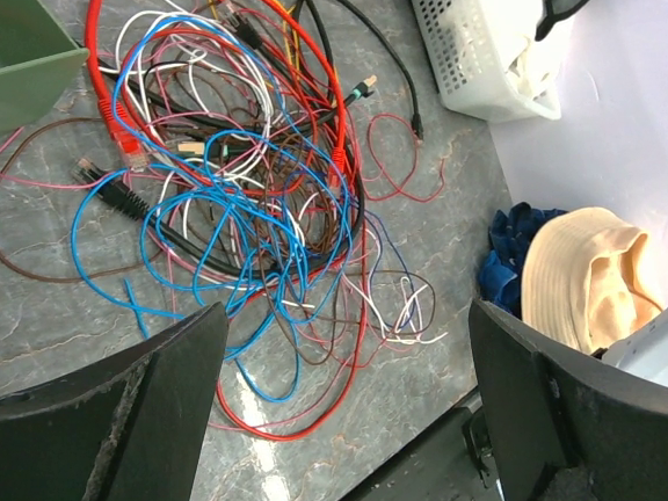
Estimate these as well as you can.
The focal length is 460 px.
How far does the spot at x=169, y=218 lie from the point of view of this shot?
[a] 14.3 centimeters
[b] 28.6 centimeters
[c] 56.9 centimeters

[b]

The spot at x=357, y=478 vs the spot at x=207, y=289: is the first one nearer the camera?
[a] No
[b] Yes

[a]

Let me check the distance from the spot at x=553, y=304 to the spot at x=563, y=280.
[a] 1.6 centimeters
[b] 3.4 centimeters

[b]

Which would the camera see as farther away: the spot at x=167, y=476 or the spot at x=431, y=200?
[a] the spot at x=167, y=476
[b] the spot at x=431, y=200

[b]

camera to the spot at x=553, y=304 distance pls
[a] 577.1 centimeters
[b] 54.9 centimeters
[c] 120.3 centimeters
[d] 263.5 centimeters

[b]

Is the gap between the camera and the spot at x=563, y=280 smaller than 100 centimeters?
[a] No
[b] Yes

[b]

